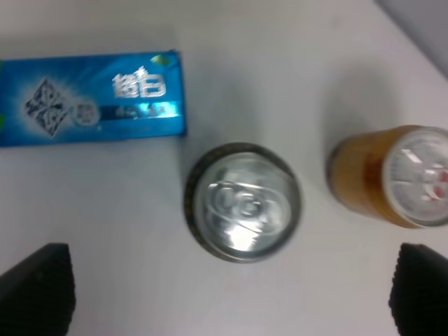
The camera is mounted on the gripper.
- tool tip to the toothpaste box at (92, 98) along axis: 17 cm
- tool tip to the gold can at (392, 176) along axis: 12 cm
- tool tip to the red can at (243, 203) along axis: 9 cm
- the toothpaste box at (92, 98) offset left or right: left: 9 cm
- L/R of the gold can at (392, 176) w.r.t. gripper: right
